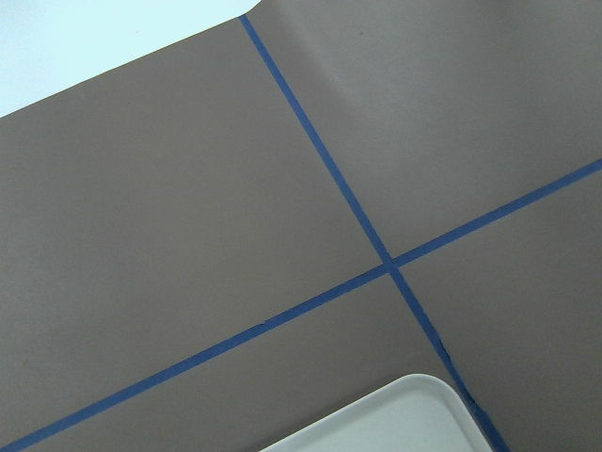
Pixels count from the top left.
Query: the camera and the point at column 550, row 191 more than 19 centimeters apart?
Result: Yep.
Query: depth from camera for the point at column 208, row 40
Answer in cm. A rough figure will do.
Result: 57 centimeters.
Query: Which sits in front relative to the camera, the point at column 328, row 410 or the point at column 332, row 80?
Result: The point at column 328, row 410.
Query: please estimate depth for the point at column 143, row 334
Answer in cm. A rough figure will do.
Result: 42 centimeters.
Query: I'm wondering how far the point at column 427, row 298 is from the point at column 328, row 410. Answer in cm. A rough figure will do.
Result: 13 centimeters.
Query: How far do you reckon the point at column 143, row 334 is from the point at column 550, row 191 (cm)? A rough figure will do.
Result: 42 centimeters.
